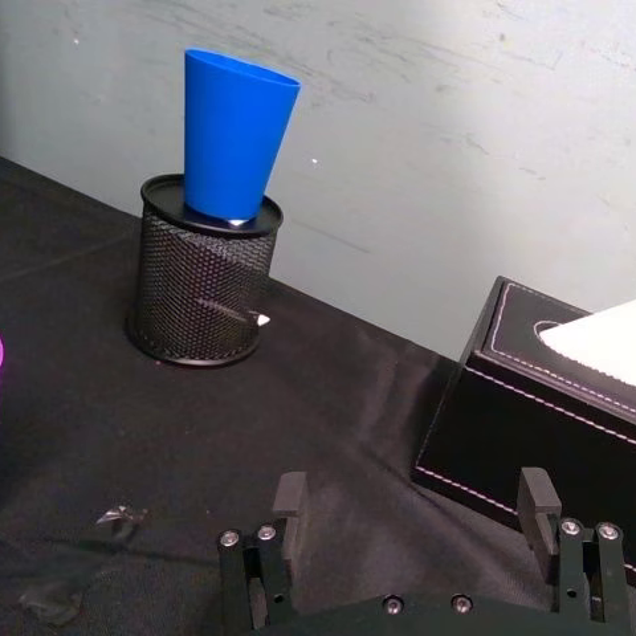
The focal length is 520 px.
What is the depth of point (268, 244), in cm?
31.6
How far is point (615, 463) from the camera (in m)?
0.259
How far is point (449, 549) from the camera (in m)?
0.265
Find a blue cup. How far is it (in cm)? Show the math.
Pixel: (239, 102)
Edge pixels: (186, 126), (276, 154)
Span in pixels = √((276 − 186)² + (154 − 126)²) = 94 px
Real span ≈ 4.9 cm
Distance from the camera = focal length × real span ÷ span in pixels = 520 × 4.9 ÷ 94 = 27.1 cm
